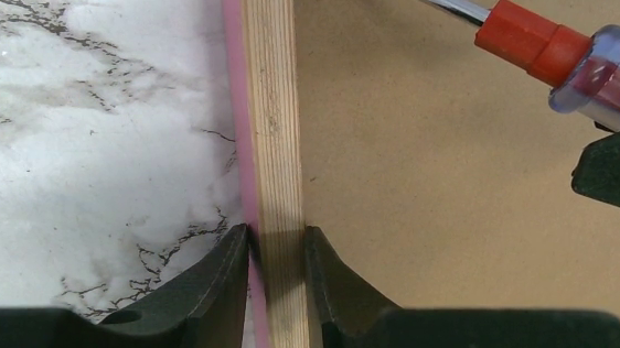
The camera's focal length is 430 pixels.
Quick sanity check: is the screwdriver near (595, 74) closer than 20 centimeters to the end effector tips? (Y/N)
Y
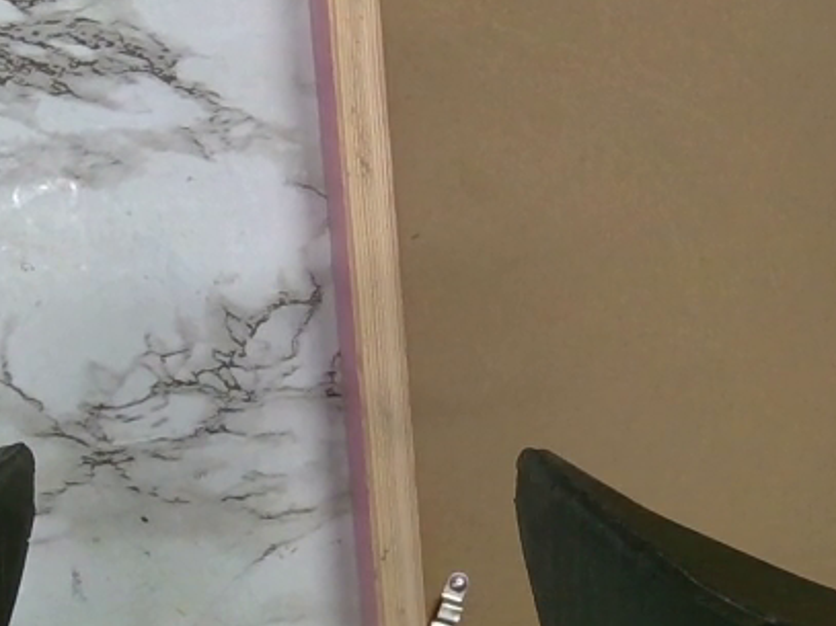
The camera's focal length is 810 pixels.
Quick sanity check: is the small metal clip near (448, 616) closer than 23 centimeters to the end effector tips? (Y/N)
Y
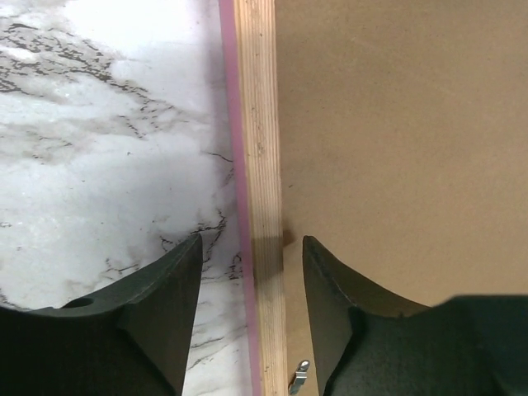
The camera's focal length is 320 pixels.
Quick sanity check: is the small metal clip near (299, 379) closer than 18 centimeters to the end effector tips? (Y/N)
Y
